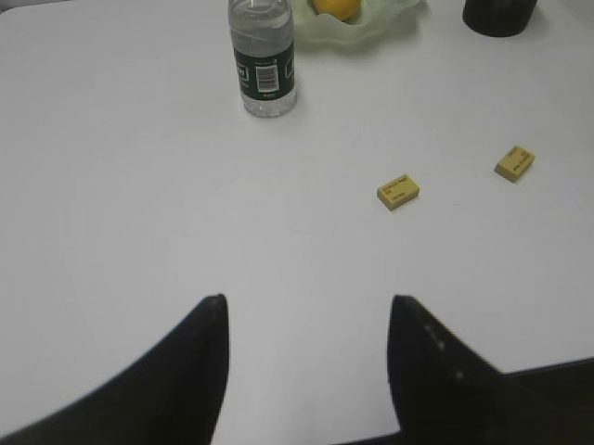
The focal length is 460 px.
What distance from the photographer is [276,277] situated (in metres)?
0.376

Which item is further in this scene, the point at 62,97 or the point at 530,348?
the point at 62,97

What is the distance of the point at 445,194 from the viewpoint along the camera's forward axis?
419 mm

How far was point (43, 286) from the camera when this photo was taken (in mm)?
378

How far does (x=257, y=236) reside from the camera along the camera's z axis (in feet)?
1.310

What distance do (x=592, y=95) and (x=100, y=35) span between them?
576 mm

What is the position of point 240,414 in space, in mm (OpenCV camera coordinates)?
(-39, 145, 316)

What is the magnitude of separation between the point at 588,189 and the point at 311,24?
0.326m

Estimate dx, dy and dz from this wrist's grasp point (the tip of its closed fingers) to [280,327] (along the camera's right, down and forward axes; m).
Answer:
(-0.015, 0.063, 0.231)

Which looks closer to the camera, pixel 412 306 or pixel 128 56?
pixel 412 306

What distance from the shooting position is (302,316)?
35.5 centimetres

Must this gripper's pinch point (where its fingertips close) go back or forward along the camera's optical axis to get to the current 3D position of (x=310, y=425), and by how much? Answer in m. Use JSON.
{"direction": "forward", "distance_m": 0.191}

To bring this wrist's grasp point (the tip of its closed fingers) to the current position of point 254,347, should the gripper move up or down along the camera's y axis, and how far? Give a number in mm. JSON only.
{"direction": "down", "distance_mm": 76}

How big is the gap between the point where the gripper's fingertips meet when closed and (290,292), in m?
0.250

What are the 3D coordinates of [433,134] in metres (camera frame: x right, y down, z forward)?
(0.139, -0.070, 0.463)

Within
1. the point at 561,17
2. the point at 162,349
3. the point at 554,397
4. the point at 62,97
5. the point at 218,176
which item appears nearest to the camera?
the point at 162,349

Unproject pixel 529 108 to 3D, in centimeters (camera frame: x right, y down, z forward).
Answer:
(24.2, -9.9, 47.9)

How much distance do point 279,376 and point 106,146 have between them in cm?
29.4

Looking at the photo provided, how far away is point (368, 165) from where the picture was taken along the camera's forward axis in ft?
1.452

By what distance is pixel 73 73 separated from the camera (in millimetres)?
537

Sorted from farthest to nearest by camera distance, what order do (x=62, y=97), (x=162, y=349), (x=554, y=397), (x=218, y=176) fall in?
(x=62, y=97) → (x=218, y=176) → (x=554, y=397) → (x=162, y=349)

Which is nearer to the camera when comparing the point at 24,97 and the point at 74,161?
the point at 74,161

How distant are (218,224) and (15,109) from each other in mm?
285

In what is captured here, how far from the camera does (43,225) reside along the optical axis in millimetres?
414

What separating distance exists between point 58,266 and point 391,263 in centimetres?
28.0

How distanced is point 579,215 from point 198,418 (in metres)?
0.409

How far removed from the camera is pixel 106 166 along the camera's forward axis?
45.2 cm
